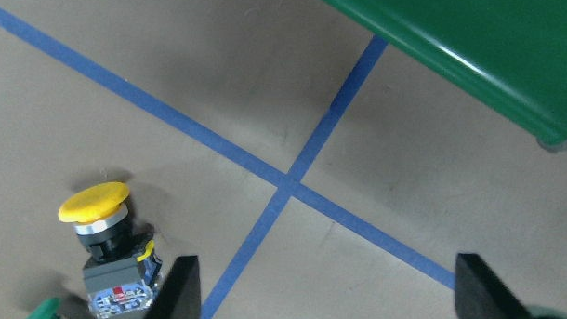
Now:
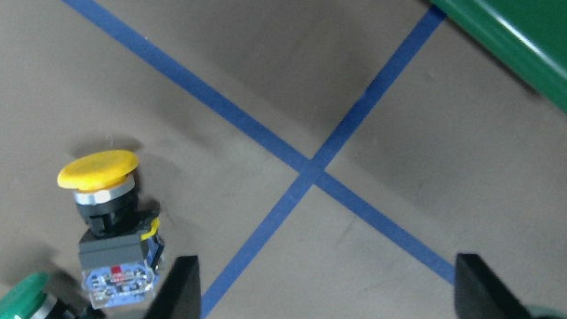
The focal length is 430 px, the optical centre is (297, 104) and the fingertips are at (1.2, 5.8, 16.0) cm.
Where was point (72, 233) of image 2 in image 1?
[76, 261]
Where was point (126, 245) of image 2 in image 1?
[125, 268]
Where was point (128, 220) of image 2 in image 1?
[125, 245]
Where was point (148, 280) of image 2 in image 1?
[147, 297]
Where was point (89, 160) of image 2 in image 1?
[86, 194]
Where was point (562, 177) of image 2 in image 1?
[524, 169]
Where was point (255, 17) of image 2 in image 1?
[221, 50]
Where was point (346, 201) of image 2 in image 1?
[323, 209]
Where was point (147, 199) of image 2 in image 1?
[142, 223]
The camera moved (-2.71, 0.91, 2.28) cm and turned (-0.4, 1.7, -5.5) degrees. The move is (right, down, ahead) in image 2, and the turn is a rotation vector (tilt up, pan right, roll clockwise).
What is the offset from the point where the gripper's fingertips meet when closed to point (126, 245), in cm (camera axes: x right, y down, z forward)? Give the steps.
Match in image 1: (125, 268)
Lens distortion: small
Without the rotation = (125, 268) rotated by (0.4, -1.7, 5.5) degrees = (95, 249)
Disparity in x = 95 - 126 = -31 px
Pixels from centre = 95 - 297 = -202 px
Depth = (focal length × move right - pixels from centre × move ahead) / disparity = (430 × (-2.71) - (-202) × 2.28) / (-31) = (-1165.3 - (-460.56)) / (-31) = -704.74 / (-31) = 22.7 cm
Right of the camera = (x - centre x) × depth / focal length = (126 - 297) × 22.7 / 430 = -9.0 cm
Down from the camera = (y - centre y) × depth / focal length = (245 - 104) × 22.7 / 430 = 7.4 cm
From the fingertips = (right, down, depth) - fingertips = (-9.0, 7.4, 22.7) - (1.2, 5.8, 16.0) = (-10.2, 1.6, 6.7) cm
If I closed now, would that point be between the fingertips? no
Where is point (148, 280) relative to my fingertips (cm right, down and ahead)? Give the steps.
Match in image 1: (147, 297)
Lens distortion: small
Without the rotation = (147, 297) rotated by (0.4, -1.7, 5.5) degrees = (115, 280)
Disparity in x = 115 - 148 = -33 px
Pixels from centre = 115 - 297 = -182 px
Depth = (focal length × move right - pixels from centre × move ahead) / disparity = (430 × (-2.71) - (-182) × 2.28) / (-33) = (-1165.3 - (-414.96)) / (-33) = -750.34 / (-33) = 22.7 cm
Right of the camera = (x - centre x) × depth / focal length = (148 - 297) × 22.7 / 430 = -7.9 cm
Down from the camera = (y - centre y) × depth / focal length = (280 - 104) × 22.7 / 430 = 9.3 cm
From the fingertips = (right, down, depth) - fingertips = (-7.9, 9.3, 22.7) - (1.2, 5.8, 16.0) = (-9.1, 3.5, 6.7) cm
If I closed now, would that point be between the fingertips? no
